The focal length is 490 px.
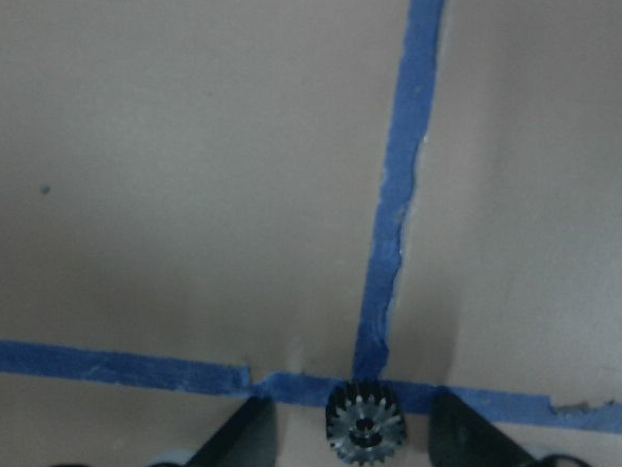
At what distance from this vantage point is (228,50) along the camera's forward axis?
124 millimetres

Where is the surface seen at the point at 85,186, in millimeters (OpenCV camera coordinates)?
(-60, -13, 130)

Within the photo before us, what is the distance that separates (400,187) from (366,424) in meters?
0.063

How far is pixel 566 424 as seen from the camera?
146 millimetres

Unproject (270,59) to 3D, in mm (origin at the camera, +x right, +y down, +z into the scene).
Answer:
(-10, -44, 124)

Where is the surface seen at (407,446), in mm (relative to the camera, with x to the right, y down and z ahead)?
(29, 64, 146)

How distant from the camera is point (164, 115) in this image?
4.99 inches

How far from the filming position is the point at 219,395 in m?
0.142

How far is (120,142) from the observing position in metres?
0.128

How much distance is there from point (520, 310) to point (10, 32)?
6.06 inches

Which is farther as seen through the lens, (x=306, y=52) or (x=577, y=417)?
(x=577, y=417)

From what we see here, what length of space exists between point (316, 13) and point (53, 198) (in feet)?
0.277

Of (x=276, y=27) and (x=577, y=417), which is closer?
(x=276, y=27)

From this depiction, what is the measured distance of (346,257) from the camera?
0.135 m

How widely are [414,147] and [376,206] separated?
0.060 ft

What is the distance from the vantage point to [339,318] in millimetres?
138

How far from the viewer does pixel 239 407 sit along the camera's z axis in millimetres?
143

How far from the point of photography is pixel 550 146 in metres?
0.130

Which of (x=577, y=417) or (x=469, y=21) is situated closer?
(x=469, y=21)

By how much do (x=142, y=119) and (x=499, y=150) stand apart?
9.4 centimetres

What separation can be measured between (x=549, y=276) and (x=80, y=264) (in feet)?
0.426
